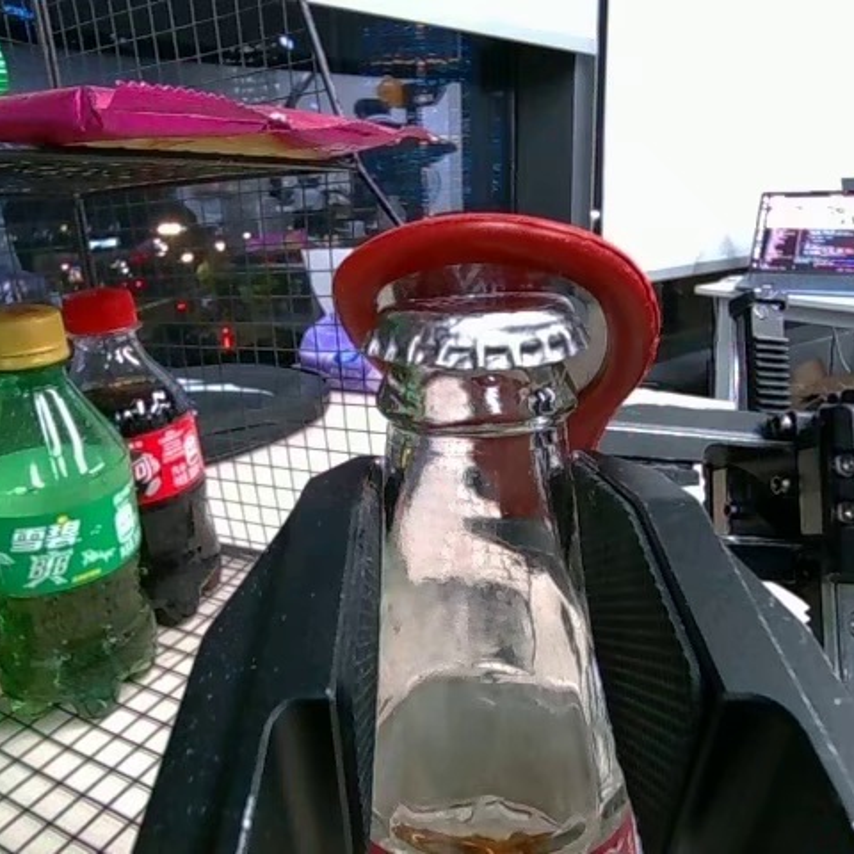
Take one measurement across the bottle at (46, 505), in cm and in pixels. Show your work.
Real span ≈ 16.1 cm
Endpoints: (1, 306), (94, 716)
Apparent span = √((94 - 1)² + (716 - 306)²) = 420 px
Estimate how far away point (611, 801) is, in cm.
9.7
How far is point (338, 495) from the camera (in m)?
0.087
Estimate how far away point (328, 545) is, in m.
0.074
